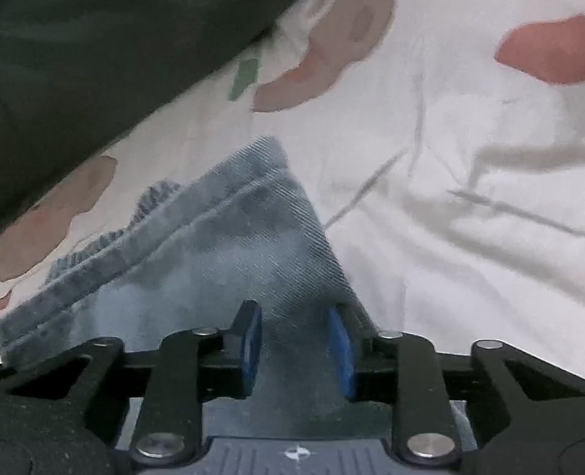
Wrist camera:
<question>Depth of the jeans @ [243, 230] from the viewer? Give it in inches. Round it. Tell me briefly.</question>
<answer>Seen from the camera, the jeans @ [243, 230] lies at a depth of 6in.</answer>
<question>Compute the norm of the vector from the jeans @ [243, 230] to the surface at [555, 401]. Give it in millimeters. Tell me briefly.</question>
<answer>Measured point to point, the jeans @ [243, 230] and the surface at [555, 401] are 118mm apart.</answer>
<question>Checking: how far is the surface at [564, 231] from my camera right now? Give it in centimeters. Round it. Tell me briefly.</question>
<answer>The z-distance from the camera to the surface at [564, 231] is 21cm.</answer>
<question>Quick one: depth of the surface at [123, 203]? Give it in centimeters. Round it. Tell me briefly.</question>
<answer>In this image, the depth of the surface at [123, 203] is roughly 36cm.</answer>
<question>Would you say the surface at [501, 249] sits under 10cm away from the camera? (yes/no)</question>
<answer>no</answer>
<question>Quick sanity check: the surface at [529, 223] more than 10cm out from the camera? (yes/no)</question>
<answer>yes</answer>
